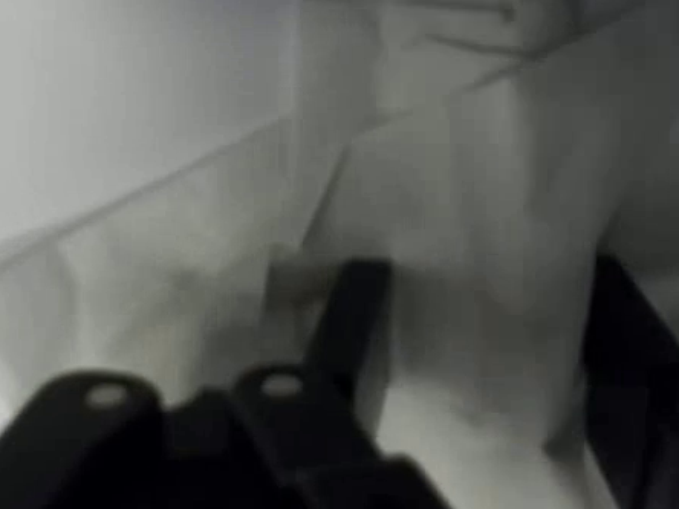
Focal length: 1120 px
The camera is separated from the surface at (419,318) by 162 mm.
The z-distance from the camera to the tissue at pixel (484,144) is 153 mm.
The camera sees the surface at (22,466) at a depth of 108 mm.
